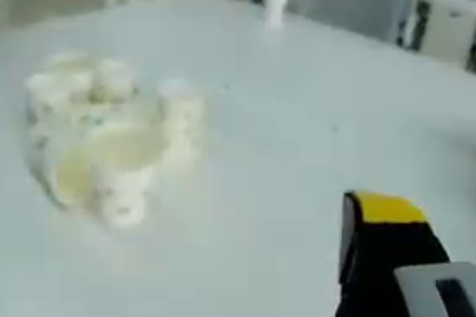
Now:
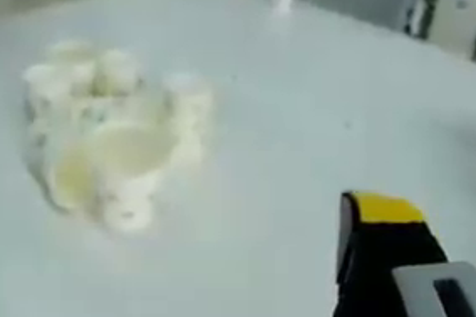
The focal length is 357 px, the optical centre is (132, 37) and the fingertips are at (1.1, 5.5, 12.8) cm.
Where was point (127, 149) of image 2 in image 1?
[123, 148]
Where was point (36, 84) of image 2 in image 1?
[37, 91]
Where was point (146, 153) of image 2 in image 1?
[141, 151]
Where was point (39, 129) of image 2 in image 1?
[40, 132]
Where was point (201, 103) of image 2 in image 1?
[193, 109]
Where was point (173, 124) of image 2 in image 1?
[165, 128]
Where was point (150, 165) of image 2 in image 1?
[144, 162]
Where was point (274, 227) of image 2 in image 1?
[264, 224]
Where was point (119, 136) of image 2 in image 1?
[116, 138]
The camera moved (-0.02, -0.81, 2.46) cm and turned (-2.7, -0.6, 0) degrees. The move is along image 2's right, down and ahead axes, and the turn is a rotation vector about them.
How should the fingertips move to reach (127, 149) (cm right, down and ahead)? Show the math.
Match in image 1: (123, 148)
Lens distortion: small
With the camera's turn undone = (123, 148) rotated by (2.7, 0.6, 0) degrees = (127, 130)
Parallax in y = 130 - 149 = -19 px
Pixels from centre = 130 - 37 = 93 px
Depth = (focal length * move down - pixels from centre * move ahead) / parallax = (357 * (-0.81) - 93 * 2.46) / (-19) = (-289.17 - 228.78) / (-19) = -517.95 / (-19) = 27.3 cm
Right of the camera ≈ -0.4 cm
Down from the camera ≈ 8.8 cm
From the fingertips = (right, down, depth) - fingertips = (-0.4, 8.8, 27.3) - (1.1, 5.5, 12.8) = (-1.5, 3.3, 14.5) cm
If I closed now, would that point be between the fingertips? no
